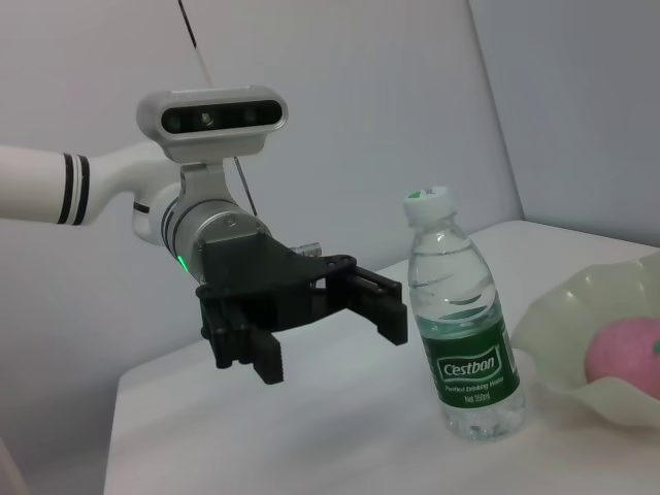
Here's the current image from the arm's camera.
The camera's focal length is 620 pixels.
[request] what depth is the bottle @ (x=464, y=330) at
Report lengths in m.
[reply] 0.413
[request] How far back from the lens is the surface at (x=253, y=442) in m?
[reply] 0.534
[request] depth of the surface at (x=14, y=331)
Report lengths in m.
[reply] 0.784
[request] Check whether the distance from the camera to the surface at (x=523, y=150) is below 1.6 meters.
[reply] yes
[request] How far is the surface at (x=409, y=402) located from the surface at (x=321, y=191) in m?
[reply] 0.418
[request] Of the two, the surface at (x=501, y=35) and the surface at (x=409, y=402), which is closest to the camera?
[reply] surface at (x=409, y=402)
